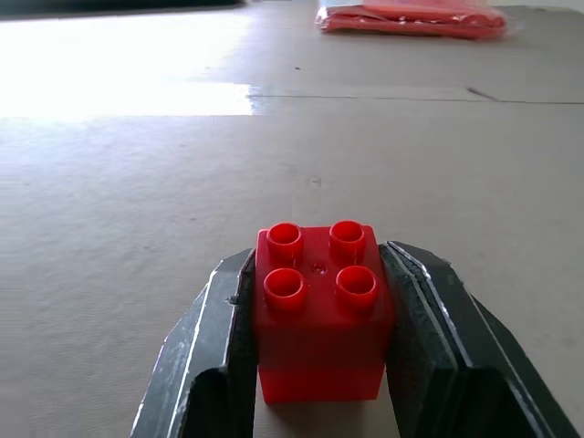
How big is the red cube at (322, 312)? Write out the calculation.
True size ≈ 4.5 cm
Edges: (320, 228), (326, 401)
Apparent size = √((326 − 320)² + (401 − 228)²) = 173 px
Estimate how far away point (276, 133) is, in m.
0.206
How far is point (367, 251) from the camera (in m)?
0.087
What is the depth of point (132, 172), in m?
0.175
